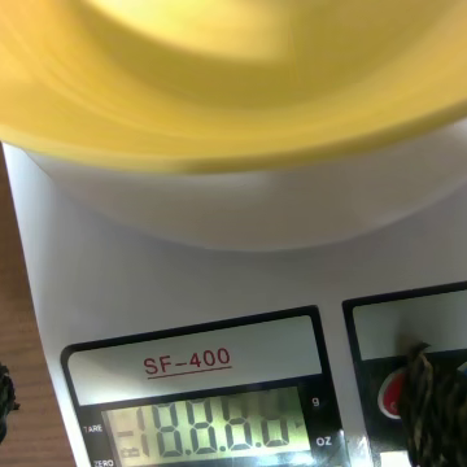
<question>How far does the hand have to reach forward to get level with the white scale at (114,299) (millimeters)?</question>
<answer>19 mm</answer>
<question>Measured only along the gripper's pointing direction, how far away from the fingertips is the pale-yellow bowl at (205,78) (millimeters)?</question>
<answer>20 mm</answer>
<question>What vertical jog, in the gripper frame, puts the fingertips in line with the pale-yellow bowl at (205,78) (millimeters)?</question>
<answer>up: 63 mm</answer>
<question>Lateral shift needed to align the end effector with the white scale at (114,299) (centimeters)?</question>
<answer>left: 2.3 cm</answer>
